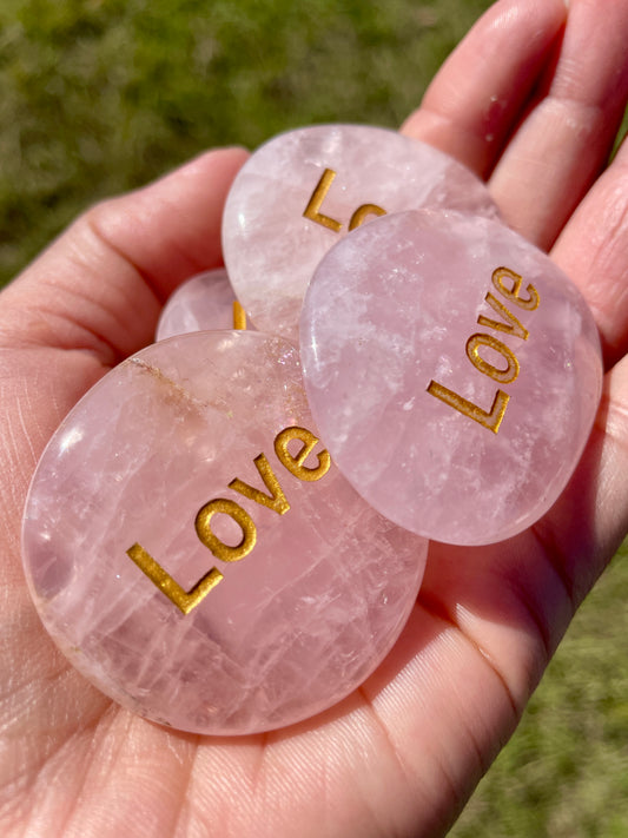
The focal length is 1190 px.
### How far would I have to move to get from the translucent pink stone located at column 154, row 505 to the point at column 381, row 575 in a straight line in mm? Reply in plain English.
Looks like 29 mm.

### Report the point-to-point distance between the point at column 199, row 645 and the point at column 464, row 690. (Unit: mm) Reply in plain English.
Best guess: 34 mm.

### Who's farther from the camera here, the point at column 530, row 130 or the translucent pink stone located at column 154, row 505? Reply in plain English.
The point at column 530, row 130, by depth.

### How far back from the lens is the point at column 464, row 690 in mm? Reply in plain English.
The depth is 148 mm.

